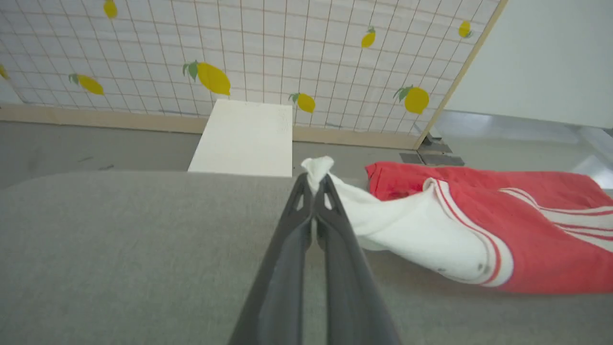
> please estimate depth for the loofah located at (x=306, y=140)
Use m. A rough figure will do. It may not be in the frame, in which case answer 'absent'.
absent
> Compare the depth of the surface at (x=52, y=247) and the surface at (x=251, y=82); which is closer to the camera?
the surface at (x=52, y=247)
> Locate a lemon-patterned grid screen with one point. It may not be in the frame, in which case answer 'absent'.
(x=268, y=62)
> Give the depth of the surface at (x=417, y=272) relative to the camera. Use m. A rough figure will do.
around 0.18 meters
